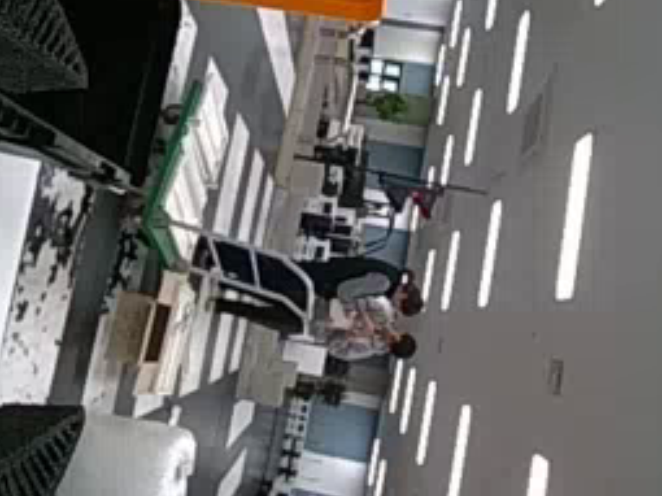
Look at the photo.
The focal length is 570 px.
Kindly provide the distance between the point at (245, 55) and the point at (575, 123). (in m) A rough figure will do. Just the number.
2.9
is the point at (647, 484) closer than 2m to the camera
no
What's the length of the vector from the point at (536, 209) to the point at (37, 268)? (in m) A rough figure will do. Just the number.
4.8
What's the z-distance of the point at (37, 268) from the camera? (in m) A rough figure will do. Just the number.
1.9
